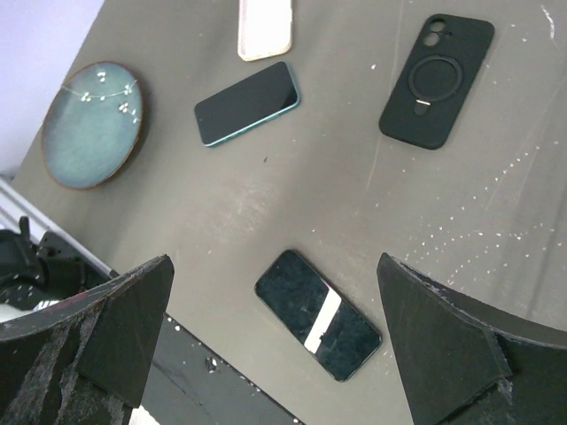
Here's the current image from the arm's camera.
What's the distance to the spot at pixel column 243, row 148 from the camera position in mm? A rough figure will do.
465

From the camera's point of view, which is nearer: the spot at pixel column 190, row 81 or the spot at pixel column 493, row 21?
spot at pixel column 493, row 21

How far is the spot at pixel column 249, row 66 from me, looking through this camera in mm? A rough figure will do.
483

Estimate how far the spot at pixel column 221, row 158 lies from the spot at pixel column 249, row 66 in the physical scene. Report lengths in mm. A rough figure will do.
135

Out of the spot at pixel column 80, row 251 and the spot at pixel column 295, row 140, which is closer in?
spot at pixel column 295, row 140

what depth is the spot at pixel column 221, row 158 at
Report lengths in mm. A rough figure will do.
474

